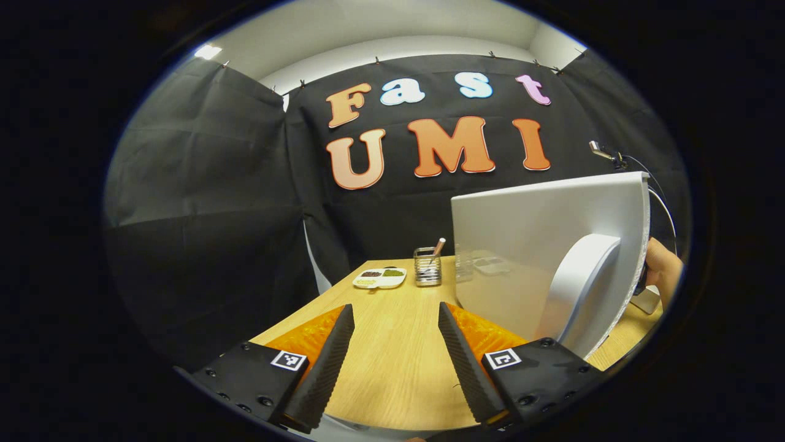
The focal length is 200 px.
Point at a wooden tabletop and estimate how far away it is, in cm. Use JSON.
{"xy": [393, 368], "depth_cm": 20.9}
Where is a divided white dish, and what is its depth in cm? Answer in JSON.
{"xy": [380, 277], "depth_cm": 60.9}
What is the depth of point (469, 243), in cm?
33.0
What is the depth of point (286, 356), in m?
0.06
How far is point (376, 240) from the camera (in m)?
0.97
